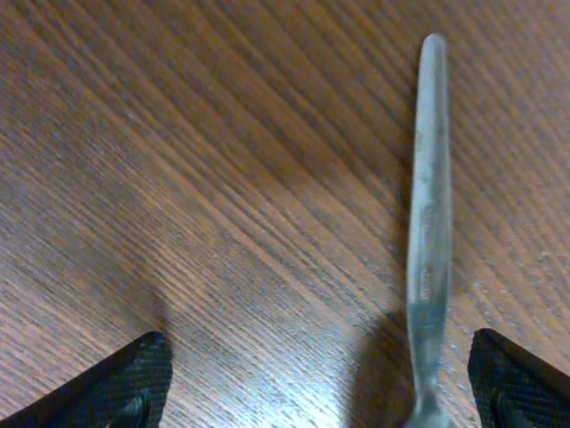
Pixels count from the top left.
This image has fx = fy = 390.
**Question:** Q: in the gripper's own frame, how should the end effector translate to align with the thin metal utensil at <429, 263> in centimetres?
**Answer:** Right: 2.9 centimeters, then up: 1.5 centimeters.

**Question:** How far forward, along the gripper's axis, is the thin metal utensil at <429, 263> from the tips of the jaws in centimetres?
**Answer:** ~1.7 centimeters.

